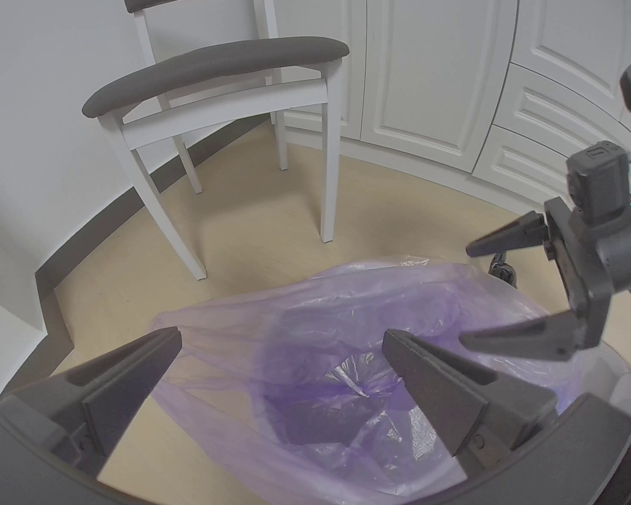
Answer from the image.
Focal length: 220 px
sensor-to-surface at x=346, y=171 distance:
76.1 centimeters
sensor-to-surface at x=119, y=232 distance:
58.4 centimeters
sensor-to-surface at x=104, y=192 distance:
52.0 centimeters
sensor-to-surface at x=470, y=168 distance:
61.9 centimeters
